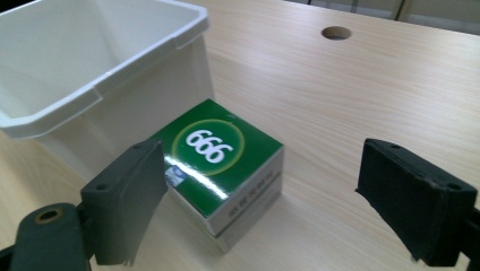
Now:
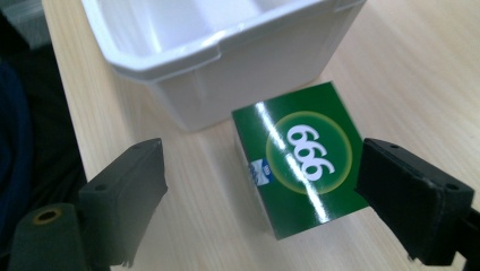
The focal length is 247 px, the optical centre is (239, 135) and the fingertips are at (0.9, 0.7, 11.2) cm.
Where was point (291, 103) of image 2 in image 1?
[183, 120]
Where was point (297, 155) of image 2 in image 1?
[199, 151]
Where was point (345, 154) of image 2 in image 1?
[237, 135]
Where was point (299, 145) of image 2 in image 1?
[198, 144]
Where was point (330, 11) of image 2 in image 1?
[175, 50]
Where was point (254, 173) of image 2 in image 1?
[168, 179]
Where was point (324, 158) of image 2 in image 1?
[222, 144]
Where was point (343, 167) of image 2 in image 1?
[238, 143]
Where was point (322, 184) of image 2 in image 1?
[227, 161]
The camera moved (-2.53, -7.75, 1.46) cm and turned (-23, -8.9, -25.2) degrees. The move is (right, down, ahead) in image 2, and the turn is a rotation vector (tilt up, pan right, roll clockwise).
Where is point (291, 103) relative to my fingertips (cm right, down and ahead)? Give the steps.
Match in image 1: (183, 120)
Lens distortion: small
With the camera's turn undone = (183, 120) rotated by (23, 8.9, 25.2) degrees = (253, -1)
Shift in y = -1 - 103 = -104 px
Pixels from centre = -1 - 135 = -136 px
Depth = (focal length * move down - pixels from centre * move ahead) / shift = (247 * (-7.75) - (-136) * 1.46) / (-104) = (-1914.25 - (-198.56)) / (-104) = -1715.69 / (-104) = 16.5 cm
Right of the camera = (x - centre x) * depth / focal length = (291 - 239) * 16.5 / 247 = 3.5 cm
Down from the camera = (y - centre y) * depth / focal length = (103 - 135) * 16.5 / 247 = -2.1 cm
Offset = (right, down, depth) - fingertips = (3.5, -2.1, 16.5) - (0.9, 0.7, 11.2) = (2.6, -2.8, 5.3) cm
Would the fingertips close on that exact spot? no
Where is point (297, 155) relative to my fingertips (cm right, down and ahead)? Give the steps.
Match in image 1: (199, 151)
Lens distortion: small
With the camera's turn undone = (199, 151) rotated by (23, 8.9, 25.2) degrees = (255, 41)
Shift in y = 41 - 155 = -114 px
Pixels from centre = 41 - 135 = -94 px
Depth = (focal length * move down - pixels from centre * move ahead) / shift = (247 * (-7.75) - (-94) * 1.46) / (-114) = (-1914.25 - (-137.24)) / (-114) = -1777.01 / (-114) = 15.6 cm
Right of the camera = (x - centre x) * depth / focal length = (297 - 239) * 15.6 / 247 = 3.7 cm
Down from the camera = (y - centre y) * depth / focal length = (155 - 135) * 15.6 / 247 = 1.3 cm
Offset = (right, down, depth) - fingertips = (3.7, 1.3, 15.6) - (0.9, 0.7, 11.2) = (2.8, 0.6, 4.4) cm
Would the fingertips close on that exact spot? no
